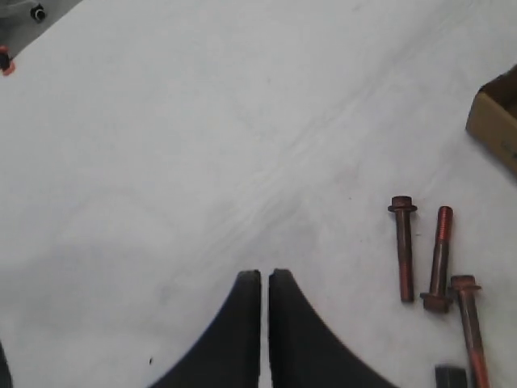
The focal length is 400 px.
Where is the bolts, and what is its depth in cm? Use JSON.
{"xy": [438, 258], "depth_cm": 27.5}
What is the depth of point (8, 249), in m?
0.406
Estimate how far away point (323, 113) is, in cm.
35.9
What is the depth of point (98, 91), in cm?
46.0
